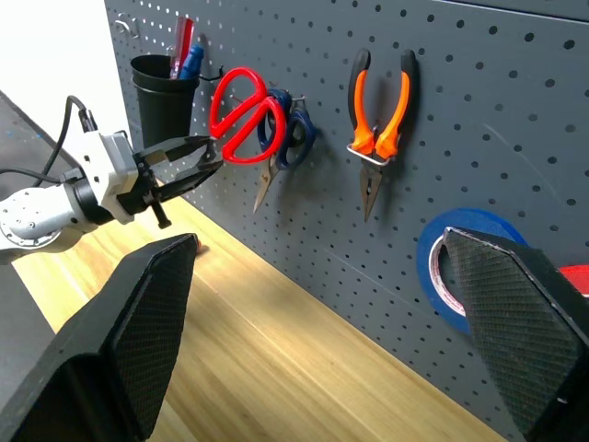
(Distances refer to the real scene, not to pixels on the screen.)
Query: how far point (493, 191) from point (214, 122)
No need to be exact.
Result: distance from point (493, 191) to point (214, 122) is roughly 303 mm
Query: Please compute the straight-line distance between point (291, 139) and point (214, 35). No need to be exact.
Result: The real-world distance between point (291, 139) and point (214, 35) is approximately 186 mm.
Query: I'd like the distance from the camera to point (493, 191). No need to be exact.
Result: The camera sees point (493, 191) at a depth of 301 mm.
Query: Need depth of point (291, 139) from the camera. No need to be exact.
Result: Point (291, 139) lies at roughly 393 mm from the camera.
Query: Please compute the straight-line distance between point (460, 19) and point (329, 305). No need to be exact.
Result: The Euclidean distance from point (460, 19) to point (329, 305) measures 380 mm.
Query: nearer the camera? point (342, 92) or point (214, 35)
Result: In this photo, of point (342, 92) and point (214, 35), the one closer to the camera is point (342, 92).
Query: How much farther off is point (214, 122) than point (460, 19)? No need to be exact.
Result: Depth-wise, point (214, 122) exceeds point (460, 19) by 163 mm.
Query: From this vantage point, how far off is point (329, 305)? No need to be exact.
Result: Looking through the camera, point (329, 305) is about 523 mm away.
